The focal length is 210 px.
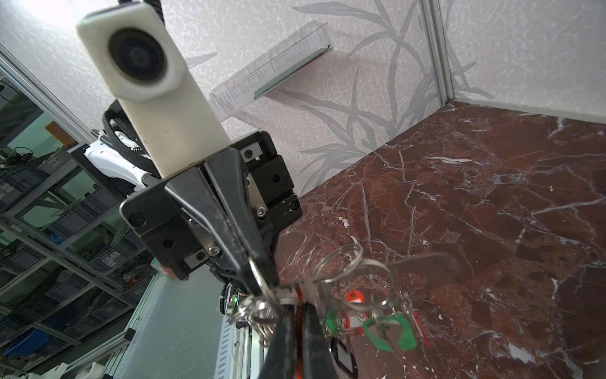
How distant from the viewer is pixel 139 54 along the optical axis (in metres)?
0.10

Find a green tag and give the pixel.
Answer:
[390,331]

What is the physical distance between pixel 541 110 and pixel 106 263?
313.6cm

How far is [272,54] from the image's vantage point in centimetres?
57.8

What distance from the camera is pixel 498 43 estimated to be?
0.51m

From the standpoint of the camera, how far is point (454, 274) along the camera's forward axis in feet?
1.08

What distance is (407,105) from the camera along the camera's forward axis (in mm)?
734

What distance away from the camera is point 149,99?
11.3cm

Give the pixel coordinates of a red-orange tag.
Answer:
(356, 297)

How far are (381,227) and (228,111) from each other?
1.542ft

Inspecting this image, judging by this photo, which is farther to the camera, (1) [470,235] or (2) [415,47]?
(2) [415,47]

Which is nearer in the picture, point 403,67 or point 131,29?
point 131,29

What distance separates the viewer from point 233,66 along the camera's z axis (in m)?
0.62

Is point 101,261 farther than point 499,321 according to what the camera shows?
Yes

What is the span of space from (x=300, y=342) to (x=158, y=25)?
0.14m

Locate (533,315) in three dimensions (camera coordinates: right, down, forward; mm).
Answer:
(288, 140, 257)

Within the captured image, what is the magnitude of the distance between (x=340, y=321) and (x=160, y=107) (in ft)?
0.52

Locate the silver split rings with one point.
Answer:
(256, 312)

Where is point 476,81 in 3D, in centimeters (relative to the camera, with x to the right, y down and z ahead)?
(51.8, -29.2, 60.7)

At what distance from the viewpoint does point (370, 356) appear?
313 millimetres
